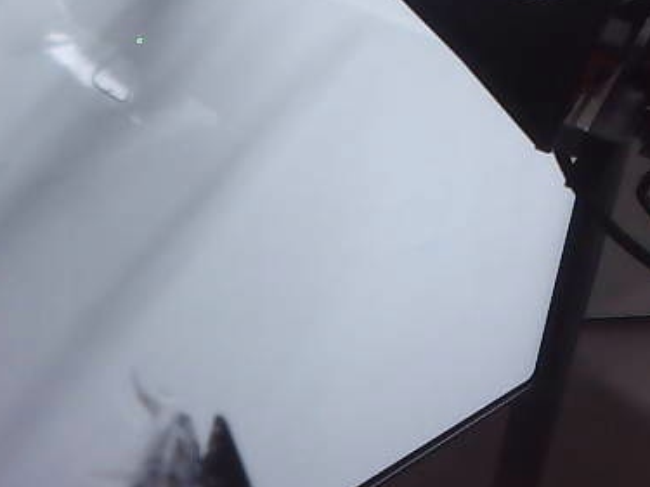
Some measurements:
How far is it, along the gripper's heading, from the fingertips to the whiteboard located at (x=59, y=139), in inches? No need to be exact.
9 in.
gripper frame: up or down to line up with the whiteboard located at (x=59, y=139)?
Down.
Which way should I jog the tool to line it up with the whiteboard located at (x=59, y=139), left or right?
Left.
